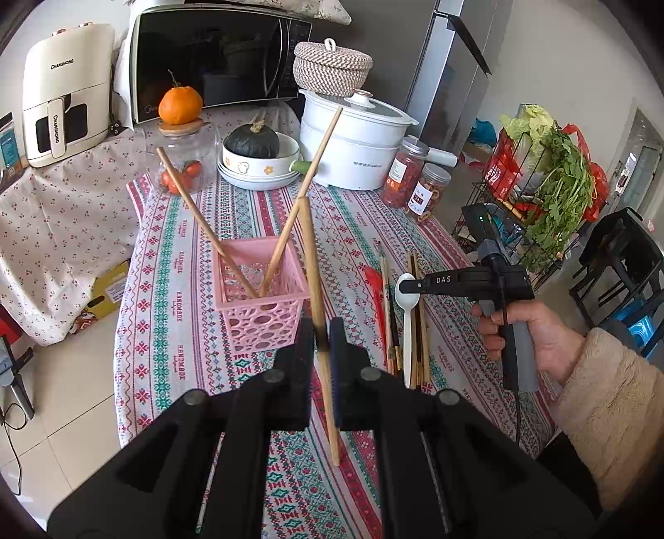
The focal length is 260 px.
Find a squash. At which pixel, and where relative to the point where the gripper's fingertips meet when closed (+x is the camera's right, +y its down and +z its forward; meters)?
[253, 142], offset (-0.116, -0.239, 0.266)

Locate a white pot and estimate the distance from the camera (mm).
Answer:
(357,145), 428 mm

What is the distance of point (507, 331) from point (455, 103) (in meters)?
0.839

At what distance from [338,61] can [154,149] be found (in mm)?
431

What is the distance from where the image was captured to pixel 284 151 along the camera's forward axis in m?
0.464

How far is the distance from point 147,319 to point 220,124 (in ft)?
1.678

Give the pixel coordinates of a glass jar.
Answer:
[183,158]

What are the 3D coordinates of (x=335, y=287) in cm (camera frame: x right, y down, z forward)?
(1.9, 3.5, 34.1)

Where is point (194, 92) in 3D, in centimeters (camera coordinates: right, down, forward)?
(-21.5, -28.6, 32.3)

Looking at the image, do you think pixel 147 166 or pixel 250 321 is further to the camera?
pixel 147 166

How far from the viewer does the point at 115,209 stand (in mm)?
452

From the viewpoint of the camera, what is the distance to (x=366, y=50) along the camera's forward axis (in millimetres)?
562

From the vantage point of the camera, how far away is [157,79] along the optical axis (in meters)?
0.319

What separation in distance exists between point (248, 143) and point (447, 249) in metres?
0.416

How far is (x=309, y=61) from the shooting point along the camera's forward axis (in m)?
0.385

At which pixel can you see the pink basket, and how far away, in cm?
(266,319), 21.6 cm

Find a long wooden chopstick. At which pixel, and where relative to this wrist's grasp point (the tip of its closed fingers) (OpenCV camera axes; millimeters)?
(312,257), offset (-4, -37, 5)

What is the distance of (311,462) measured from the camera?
18.2 cm

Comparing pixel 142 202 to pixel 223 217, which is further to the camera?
pixel 142 202

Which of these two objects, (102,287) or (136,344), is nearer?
(136,344)

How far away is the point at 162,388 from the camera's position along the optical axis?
0.197 m

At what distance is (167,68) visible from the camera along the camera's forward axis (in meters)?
0.317
